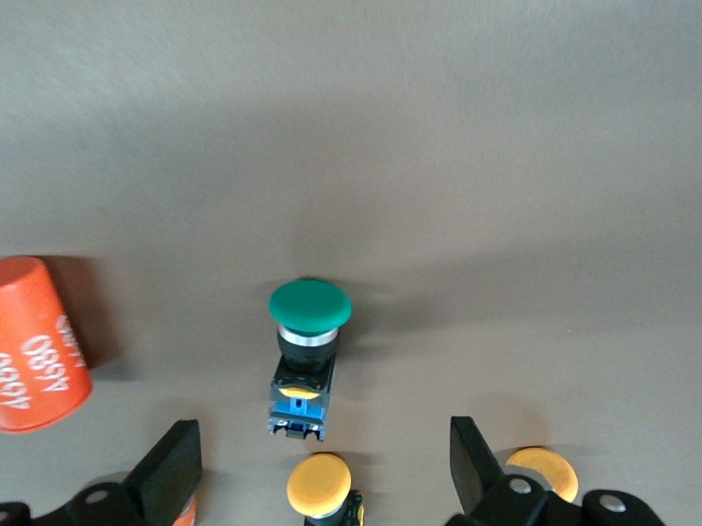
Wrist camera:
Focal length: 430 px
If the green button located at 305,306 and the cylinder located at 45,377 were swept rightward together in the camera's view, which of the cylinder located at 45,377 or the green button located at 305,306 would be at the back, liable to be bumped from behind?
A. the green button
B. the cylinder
B

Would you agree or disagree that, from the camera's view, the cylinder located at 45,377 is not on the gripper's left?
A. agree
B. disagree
B

